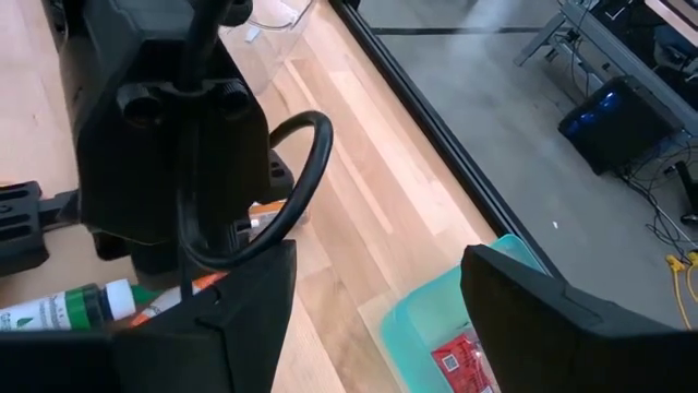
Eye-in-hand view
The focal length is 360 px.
- In the camera's view, which way, left or right, should the bottle @ (79, 309) be pushed to move it away from the gripper?
- Left
- If this photo were flipped vertically, would the white cap @ (120, 295) appear on the right or left side of the gripper?
- Left
